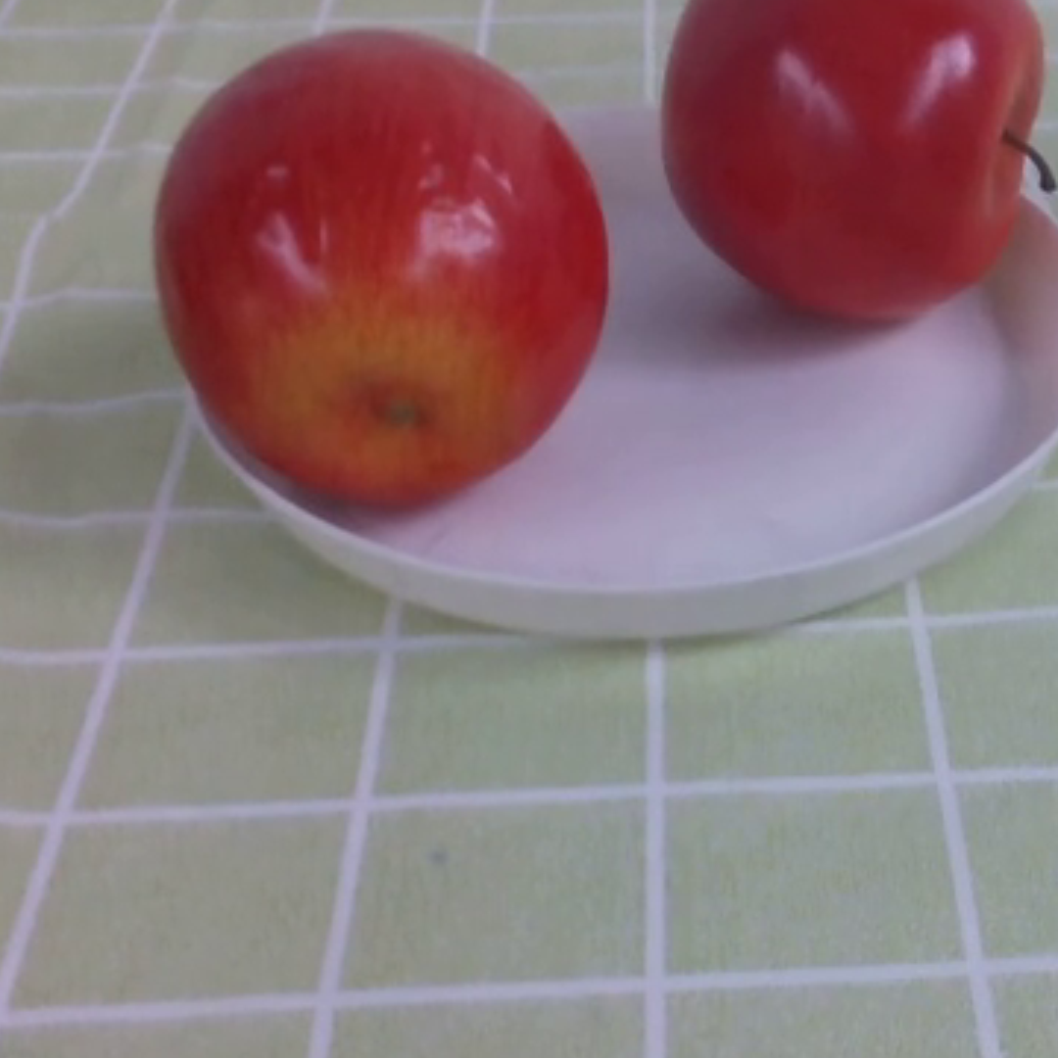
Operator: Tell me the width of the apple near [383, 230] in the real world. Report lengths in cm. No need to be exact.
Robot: 8 cm
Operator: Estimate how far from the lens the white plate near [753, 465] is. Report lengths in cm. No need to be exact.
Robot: 36 cm
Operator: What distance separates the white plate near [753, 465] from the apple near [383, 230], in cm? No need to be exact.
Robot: 9 cm
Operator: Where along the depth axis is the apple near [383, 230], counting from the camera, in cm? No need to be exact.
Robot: 30 cm
